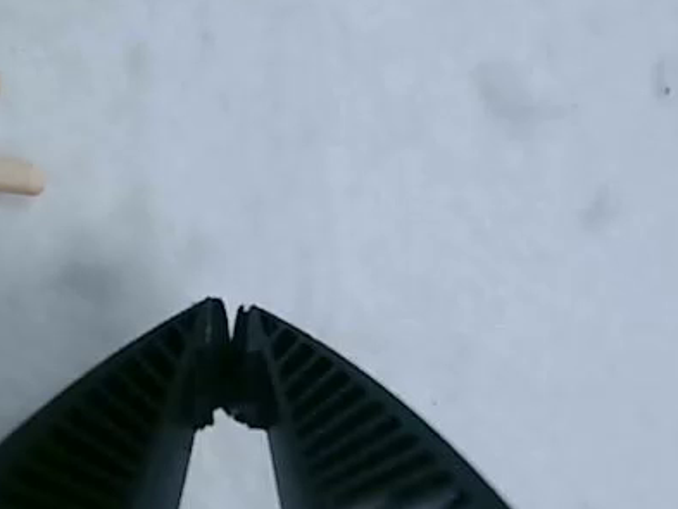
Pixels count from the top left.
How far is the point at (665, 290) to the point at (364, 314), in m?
Close to 0.08 meters.
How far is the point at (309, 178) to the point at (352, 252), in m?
Close to 0.02 meters.
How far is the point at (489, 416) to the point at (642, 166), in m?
Close to 0.07 meters.
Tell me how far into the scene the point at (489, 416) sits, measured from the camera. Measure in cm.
Looks like 18 centimeters.
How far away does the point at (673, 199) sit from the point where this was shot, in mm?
About 198 millimeters.
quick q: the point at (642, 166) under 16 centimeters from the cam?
no
